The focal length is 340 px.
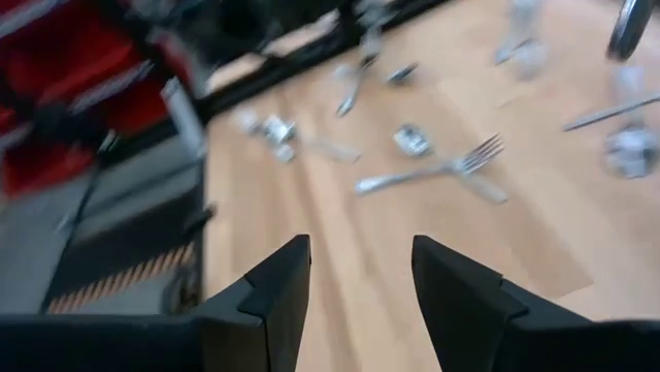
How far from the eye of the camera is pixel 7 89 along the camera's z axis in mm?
600

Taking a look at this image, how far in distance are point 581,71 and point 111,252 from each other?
2.205 metres

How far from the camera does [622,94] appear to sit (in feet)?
1.315

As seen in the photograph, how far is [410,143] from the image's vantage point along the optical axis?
46.8cm

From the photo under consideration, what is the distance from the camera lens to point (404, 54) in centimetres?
60.3

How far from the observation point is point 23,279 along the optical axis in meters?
2.046

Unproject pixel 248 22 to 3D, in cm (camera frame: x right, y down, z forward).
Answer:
(-64.0, -126.8, 254.0)

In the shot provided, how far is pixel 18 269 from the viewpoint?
2126mm

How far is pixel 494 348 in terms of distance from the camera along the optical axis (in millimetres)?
62

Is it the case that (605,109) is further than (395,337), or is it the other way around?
(605,109)

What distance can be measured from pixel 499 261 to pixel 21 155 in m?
2.343

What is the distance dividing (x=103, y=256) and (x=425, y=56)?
6.787ft

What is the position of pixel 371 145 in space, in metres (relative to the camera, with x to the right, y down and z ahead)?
(0.061, -0.064, 0.502)

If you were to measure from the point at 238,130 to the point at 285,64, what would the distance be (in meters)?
0.163

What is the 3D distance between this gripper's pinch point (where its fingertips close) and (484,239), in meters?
0.298

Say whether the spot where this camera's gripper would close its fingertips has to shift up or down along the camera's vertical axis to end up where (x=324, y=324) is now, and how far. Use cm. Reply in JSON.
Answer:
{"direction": "down", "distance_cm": 13.4}

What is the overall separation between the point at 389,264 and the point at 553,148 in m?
0.239

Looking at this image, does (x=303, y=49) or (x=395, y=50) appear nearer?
(x=395, y=50)

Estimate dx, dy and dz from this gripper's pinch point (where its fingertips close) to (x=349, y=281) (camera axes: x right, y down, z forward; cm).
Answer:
(1.0, 9.1, 28.0)

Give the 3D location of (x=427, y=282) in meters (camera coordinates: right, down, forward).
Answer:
(0.027, 0.026, 0.092)

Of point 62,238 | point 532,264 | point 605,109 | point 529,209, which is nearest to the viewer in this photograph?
point 532,264

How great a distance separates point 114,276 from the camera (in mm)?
1759

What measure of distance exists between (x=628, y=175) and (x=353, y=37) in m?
0.506

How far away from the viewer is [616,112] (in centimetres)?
38.9

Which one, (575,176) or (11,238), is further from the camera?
(11,238)

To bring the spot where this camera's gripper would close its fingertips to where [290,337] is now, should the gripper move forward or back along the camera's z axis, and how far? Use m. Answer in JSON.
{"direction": "back", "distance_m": 0.032}

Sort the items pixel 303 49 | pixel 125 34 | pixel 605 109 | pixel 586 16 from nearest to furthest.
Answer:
pixel 605 109 < pixel 586 16 < pixel 125 34 < pixel 303 49
